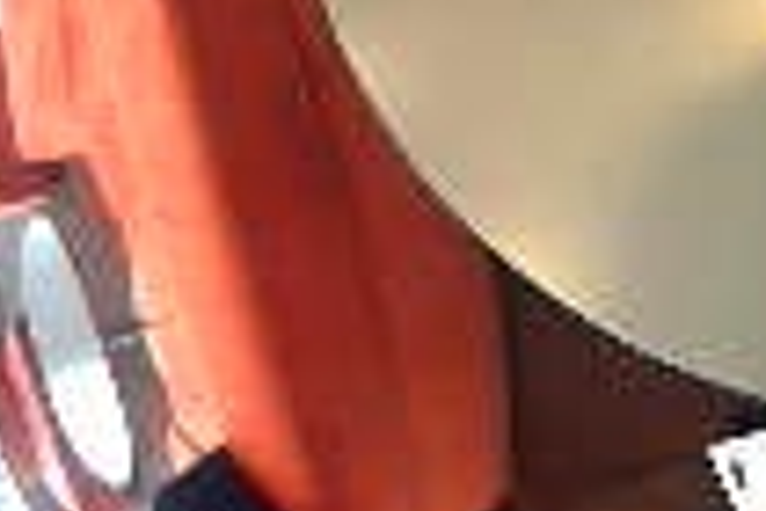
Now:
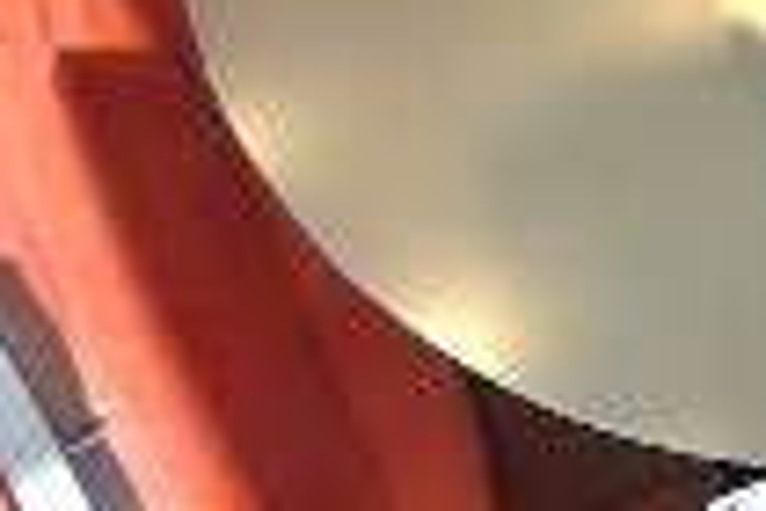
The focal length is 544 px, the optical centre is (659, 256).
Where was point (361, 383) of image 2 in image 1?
[403, 311]
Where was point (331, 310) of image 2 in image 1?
[387, 237]
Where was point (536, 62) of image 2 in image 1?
[618, 1]
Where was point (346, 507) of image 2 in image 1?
[369, 425]
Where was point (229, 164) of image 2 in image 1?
[312, 86]
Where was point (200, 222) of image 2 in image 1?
[277, 134]
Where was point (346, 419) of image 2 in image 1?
[384, 342]
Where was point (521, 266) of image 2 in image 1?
[578, 182]
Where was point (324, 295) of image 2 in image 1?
[383, 222]
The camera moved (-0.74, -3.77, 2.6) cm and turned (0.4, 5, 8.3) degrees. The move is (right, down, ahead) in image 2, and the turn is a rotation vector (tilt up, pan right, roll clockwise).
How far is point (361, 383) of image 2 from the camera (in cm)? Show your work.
Match in image 1: (403, 311)
Lens distortion: too large to triangulate
Depth ≈ 76.3 cm
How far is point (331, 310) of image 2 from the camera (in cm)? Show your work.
Match in image 1: (387, 237)
Lens distortion: too large to triangulate
Depth ≈ 72.9 cm
